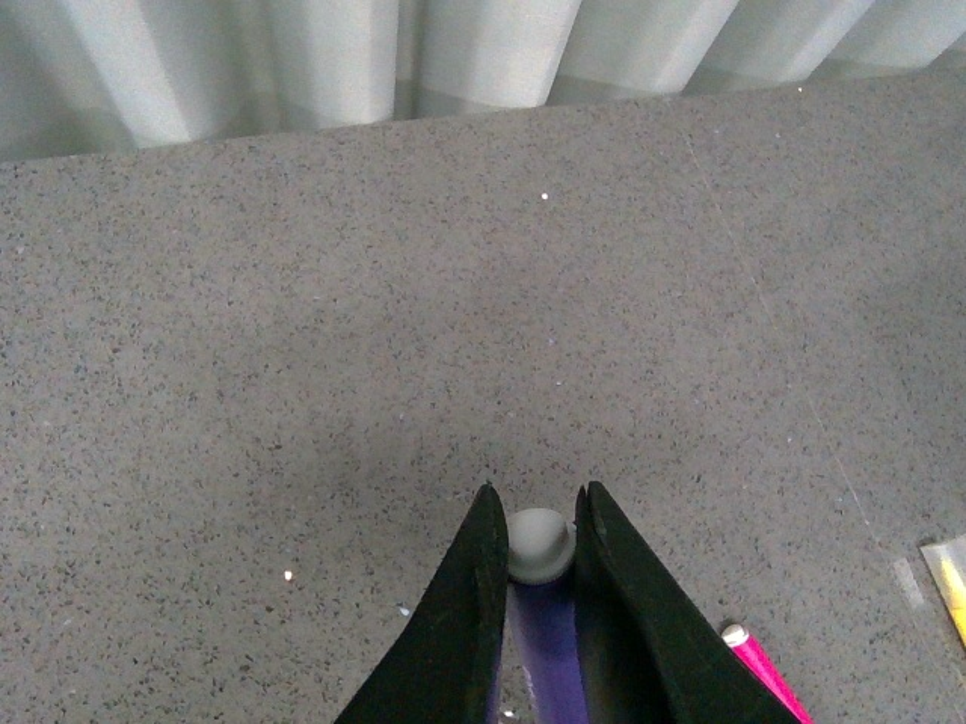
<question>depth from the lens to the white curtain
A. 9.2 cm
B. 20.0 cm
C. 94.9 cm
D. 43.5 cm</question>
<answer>D. 43.5 cm</answer>
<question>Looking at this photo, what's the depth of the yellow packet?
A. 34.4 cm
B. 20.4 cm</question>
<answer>A. 34.4 cm</answer>
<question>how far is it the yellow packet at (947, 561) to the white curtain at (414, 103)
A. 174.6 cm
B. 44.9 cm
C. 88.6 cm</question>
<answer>B. 44.9 cm</answer>
